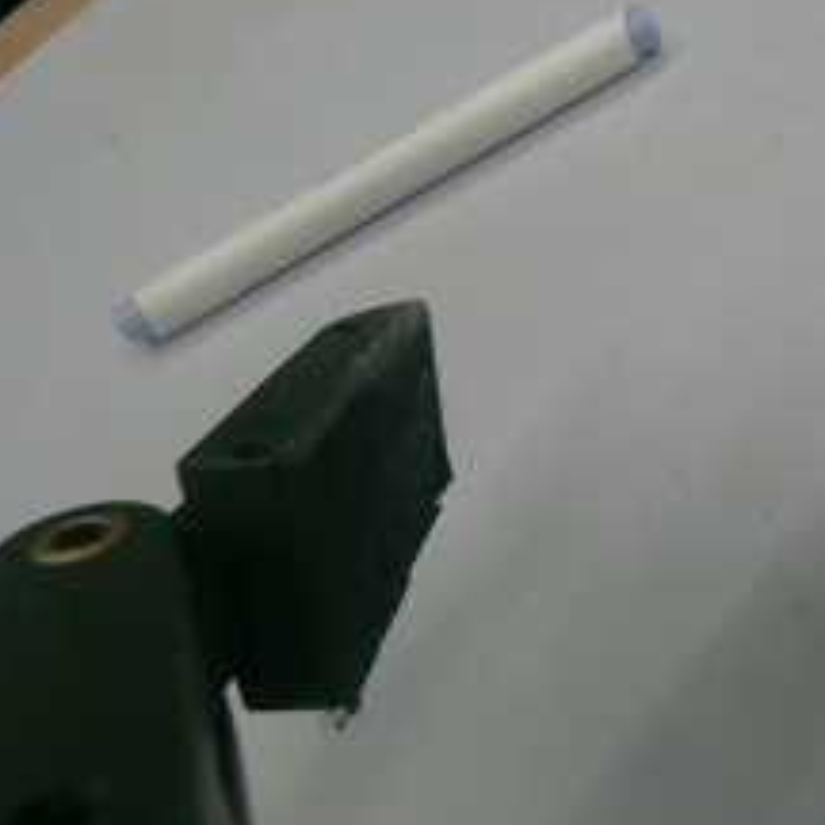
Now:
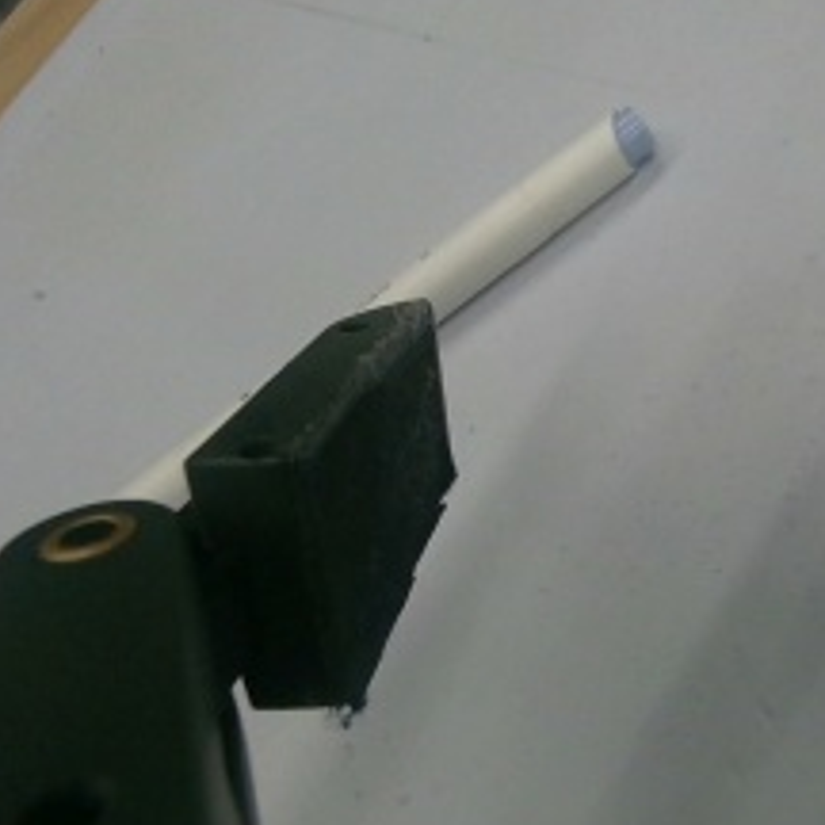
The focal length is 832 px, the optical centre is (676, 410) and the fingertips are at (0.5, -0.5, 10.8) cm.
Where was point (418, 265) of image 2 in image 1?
[440, 114]
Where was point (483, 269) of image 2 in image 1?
[497, 126]
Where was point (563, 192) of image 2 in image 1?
[576, 69]
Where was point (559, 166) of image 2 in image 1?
[577, 43]
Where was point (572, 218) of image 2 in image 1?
[581, 95]
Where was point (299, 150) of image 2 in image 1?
[353, 32]
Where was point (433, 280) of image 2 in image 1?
[452, 128]
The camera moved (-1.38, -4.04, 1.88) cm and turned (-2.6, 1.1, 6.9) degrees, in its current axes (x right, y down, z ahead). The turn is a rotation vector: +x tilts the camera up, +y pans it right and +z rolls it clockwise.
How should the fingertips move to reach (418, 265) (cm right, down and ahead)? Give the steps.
Same point in image 1: (440, 114)
Lens distortion: small
Without the rotation = (440, 114) rotated by (2.6, -1.1, -6.9) degrees = (382, 101)
Disparity in y = 101 - 265 = -164 px
Pixels from centre = 101 - 410 = -309 px
Depth = (focal length * move down - pixels from centre * move ahead) / disparity = (832 * (-4.04) - (-309) * 1.88) / (-164) = (-3361.28 - (-580.92)) / (-164) = -2780.36 / (-164) = 17.0 cm
Right of the camera = (x - centre x) * depth / focal length = (418 - 676) * 17.0 / 832 = -5.3 cm
Down from the camera = (y - centre y) * depth / focal length = (265 - 410) * 17.0 / 832 = -3.0 cm
From the fingertips = (right, down, depth) - fingertips = (-5.3, -3.0, 17.0) - (0.5, -0.5, 10.8) = (-5.8, -2.5, 6.2) cm
Between the fingers? no
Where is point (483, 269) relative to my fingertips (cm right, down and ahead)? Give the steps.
Same point in image 1: (497, 126)
Lens distortion: small
Without the rotation = (497, 126) rotated by (2.6, -1.1, -6.9) degrees = (441, 107)
Disparity in y = 107 - 269 = -162 px
Pixels from centre = 107 - 410 = -303 px
Depth = (focal length * move down - pixels from centre * move ahead) / disparity = (832 * (-4.04) - (-303) * 1.88) / (-162) = (-3361.28 - (-569.64)) / (-162) = -2791.64 / (-162) = 17.2 cm
Right of the camera = (x - centre x) * depth / focal length = (483 - 676) * 17.2 / 832 = -4.0 cm
Down from the camera = (y - centre y) * depth / focal length = (269 - 410) * 17.2 / 832 = -2.9 cm
From the fingertips = (right, down, depth) - fingertips = (-4.0, -2.9, 17.2) - (0.5, -0.5, 10.8) = (-4.5, -2.4, 6.4) cm
Between the fingers? no
